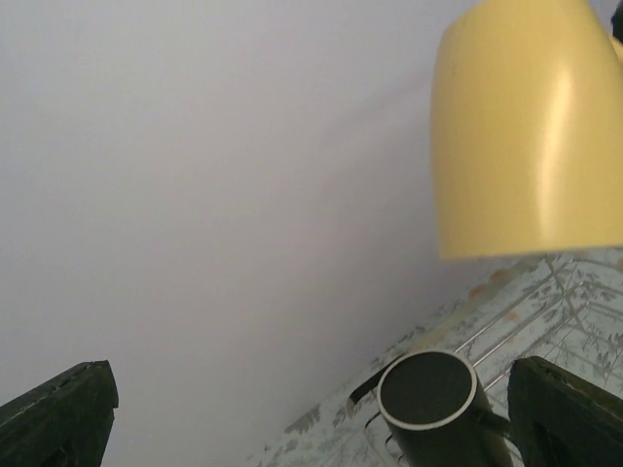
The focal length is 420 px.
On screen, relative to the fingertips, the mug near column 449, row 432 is lower.
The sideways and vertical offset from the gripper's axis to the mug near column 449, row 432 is 0.104 m to the right and 0.189 m down.
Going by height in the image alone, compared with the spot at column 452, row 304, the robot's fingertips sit lower.
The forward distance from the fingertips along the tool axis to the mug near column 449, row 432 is 0.144 m.
